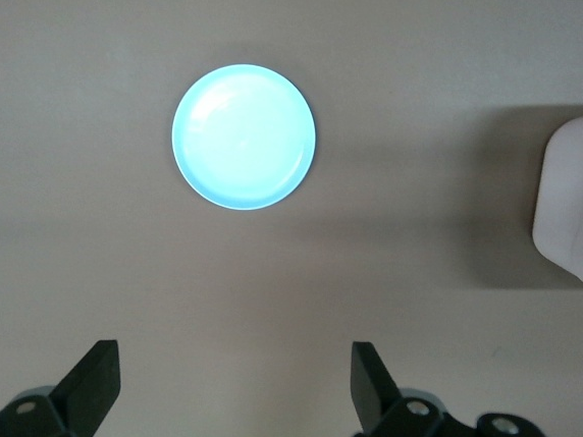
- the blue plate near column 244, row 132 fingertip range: 39.5 cm
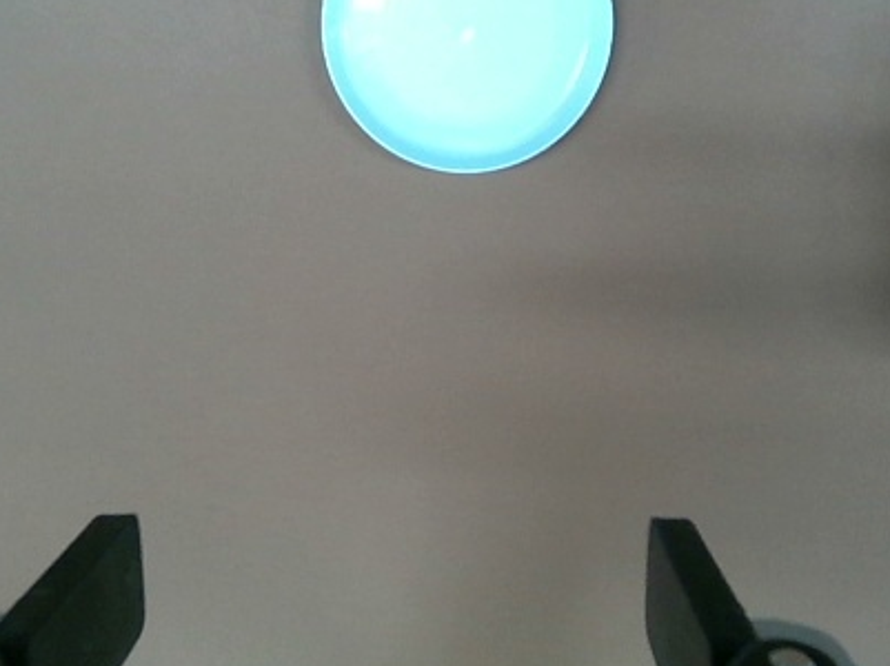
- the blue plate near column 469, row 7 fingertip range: 44.5 cm
